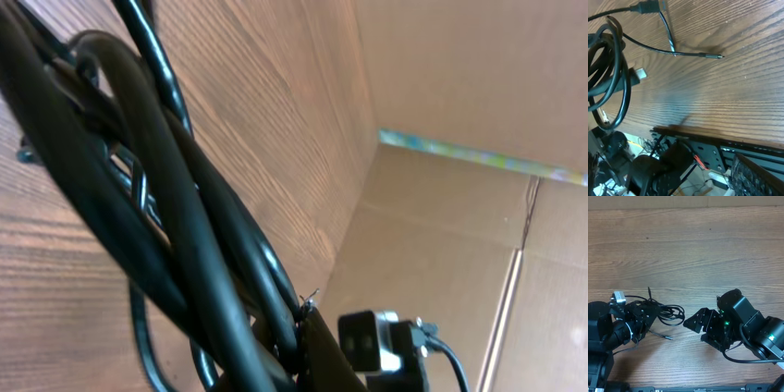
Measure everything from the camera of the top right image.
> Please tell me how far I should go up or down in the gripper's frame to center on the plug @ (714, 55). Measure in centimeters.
1.5 cm up
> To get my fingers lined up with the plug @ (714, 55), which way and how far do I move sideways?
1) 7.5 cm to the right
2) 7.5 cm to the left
1)
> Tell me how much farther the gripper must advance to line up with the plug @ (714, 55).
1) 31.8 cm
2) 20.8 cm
2)
